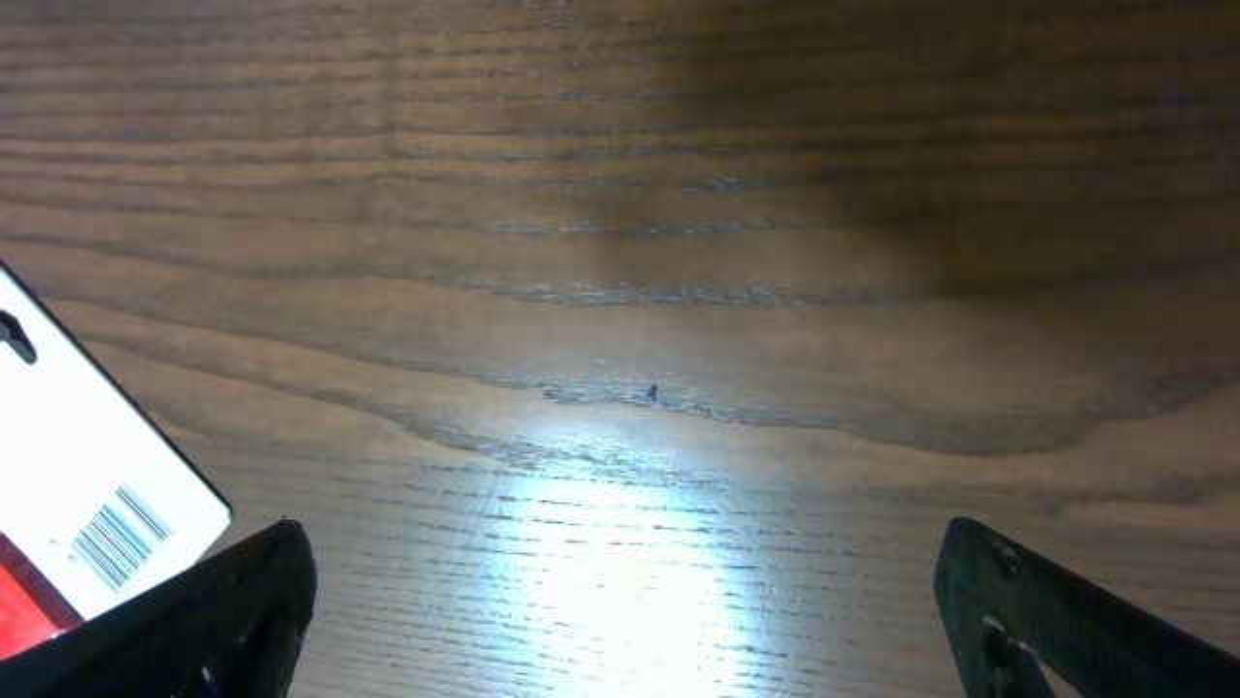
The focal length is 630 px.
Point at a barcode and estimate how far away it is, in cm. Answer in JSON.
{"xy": [123, 534], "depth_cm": 20.3}
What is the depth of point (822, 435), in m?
0.153
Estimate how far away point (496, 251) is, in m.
0.163
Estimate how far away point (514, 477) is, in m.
0.174
